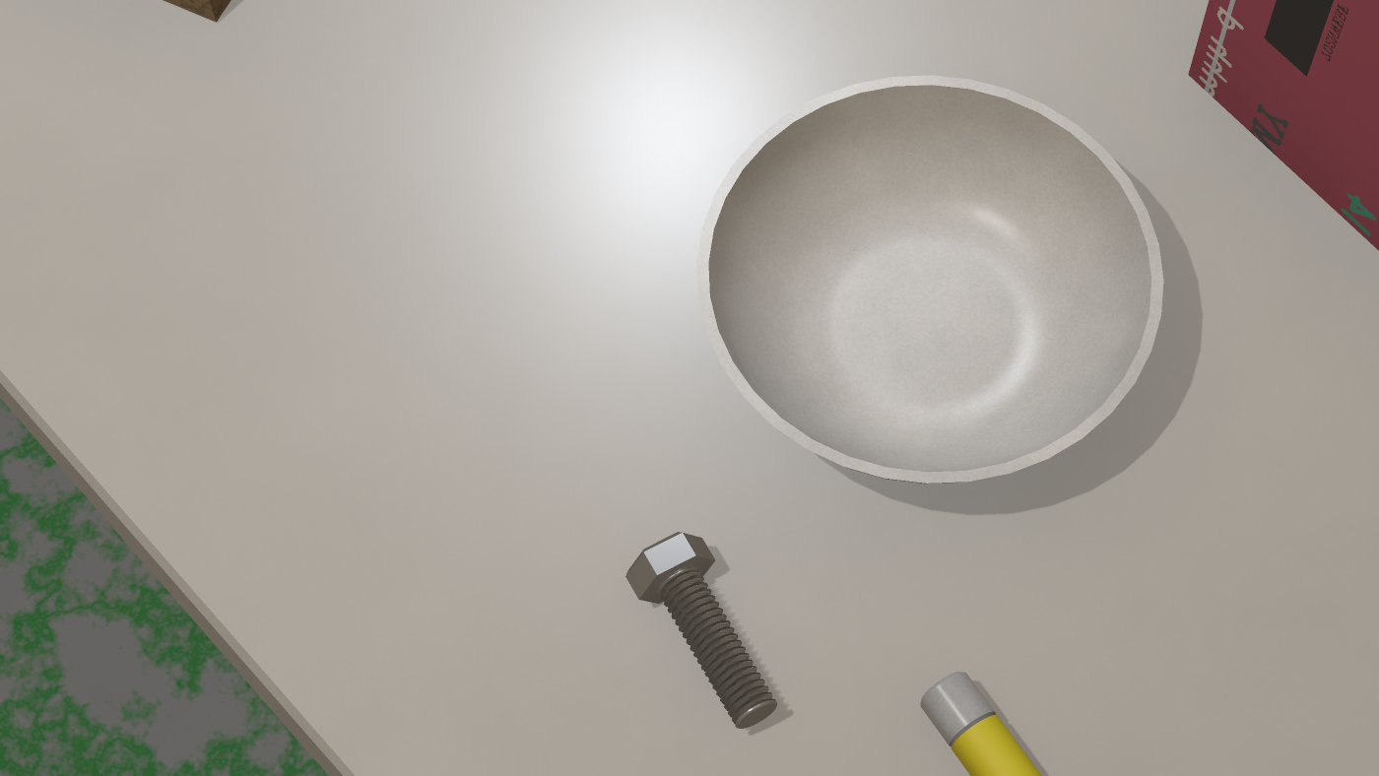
If you measured straight from the bolt at (x=702, y=622) to the bowl at (x=930, y=279) with a ruler, what would you get, in millimeters? Answer: Looks like 118 mm.
Depth to the spot at pixel (x=917, y=256), please. I need it in millimeters. Answer: 693 mm.
how far the spot at pixel (x=826, y=331) from the spot at pixel (x=637, y=225)
I need it in millimeters. Answer: Just about 61 mm.
I'd like the distance from the camera to the bowl at (x=930, y=279). I need it in millimeters. Answer: About 690 mm.
Estimate the distance between the camera and the spot at pixel (x=609, y=228). I need it in millimeters. Answer: 703 mm, roughly.
